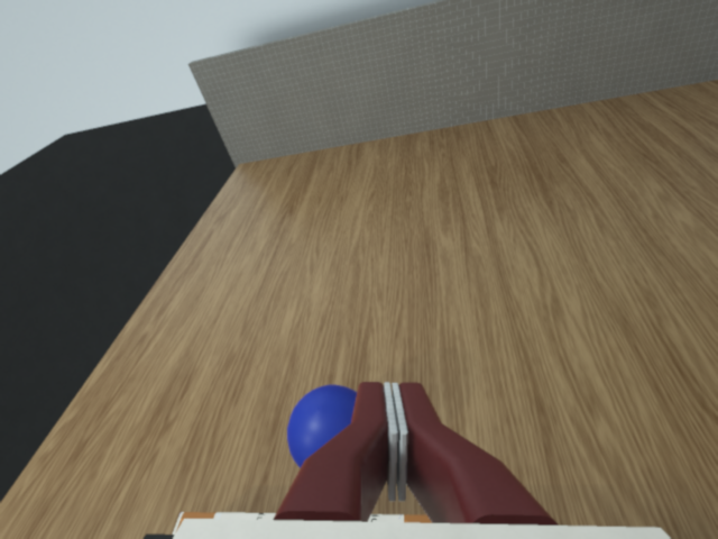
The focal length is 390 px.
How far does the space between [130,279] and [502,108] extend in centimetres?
198.2

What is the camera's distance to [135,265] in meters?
2.129

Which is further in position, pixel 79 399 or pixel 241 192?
pixel 241 192

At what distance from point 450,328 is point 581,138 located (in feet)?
1.439

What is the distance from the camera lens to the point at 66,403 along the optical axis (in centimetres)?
147.1

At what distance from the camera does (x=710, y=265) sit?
38.8 cm

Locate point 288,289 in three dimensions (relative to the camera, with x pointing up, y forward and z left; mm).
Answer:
(-25, 506, 91)

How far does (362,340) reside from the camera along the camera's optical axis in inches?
16.32

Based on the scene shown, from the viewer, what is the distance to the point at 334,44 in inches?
27.39

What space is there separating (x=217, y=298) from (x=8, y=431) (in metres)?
1.523

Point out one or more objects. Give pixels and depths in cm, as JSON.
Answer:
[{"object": "ball", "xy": [319, 419], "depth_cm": 28.0}]

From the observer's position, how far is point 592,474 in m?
0.277

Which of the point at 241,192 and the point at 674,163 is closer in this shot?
the point at 674,163

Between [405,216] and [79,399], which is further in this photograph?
[405,216]

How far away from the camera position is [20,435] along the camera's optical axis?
4.612 ft

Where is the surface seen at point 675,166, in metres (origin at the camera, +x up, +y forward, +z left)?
(0.136, 0.518, -0.420)

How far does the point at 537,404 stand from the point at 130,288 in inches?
82.59

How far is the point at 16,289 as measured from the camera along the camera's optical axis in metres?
2.227
